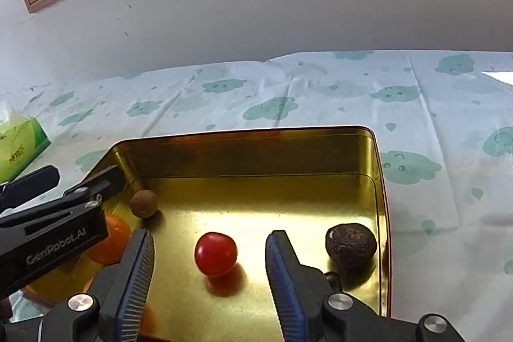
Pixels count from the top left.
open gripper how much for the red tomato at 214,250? 0.027 m
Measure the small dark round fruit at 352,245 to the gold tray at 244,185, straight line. 0.124 m
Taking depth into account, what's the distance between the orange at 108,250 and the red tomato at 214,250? 0.088 m
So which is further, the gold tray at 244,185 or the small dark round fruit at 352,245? the gold tray
